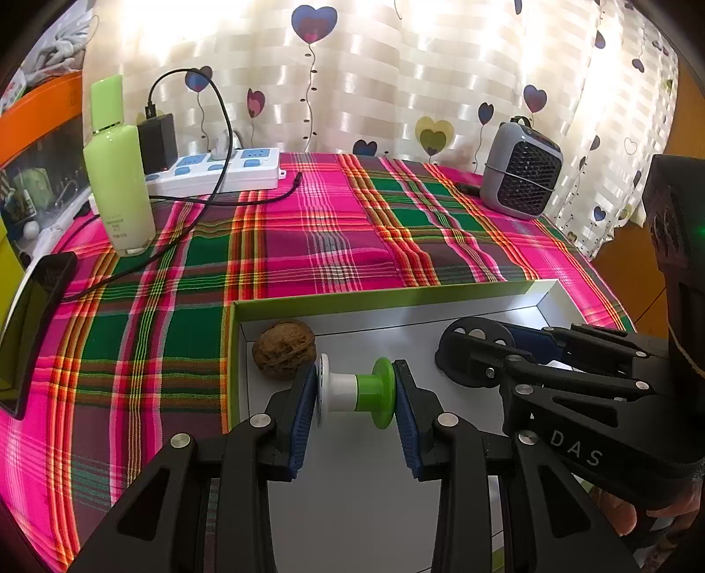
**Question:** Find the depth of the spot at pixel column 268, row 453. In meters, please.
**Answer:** 0.068 m

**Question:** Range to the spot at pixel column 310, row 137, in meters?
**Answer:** 0.368 m

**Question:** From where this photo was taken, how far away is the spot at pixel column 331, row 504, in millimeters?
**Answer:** 98 mm

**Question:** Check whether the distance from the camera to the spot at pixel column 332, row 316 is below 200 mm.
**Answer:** Yep

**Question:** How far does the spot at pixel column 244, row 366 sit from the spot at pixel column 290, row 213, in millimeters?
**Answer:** 156 mm

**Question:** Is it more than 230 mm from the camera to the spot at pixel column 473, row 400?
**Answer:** Nope

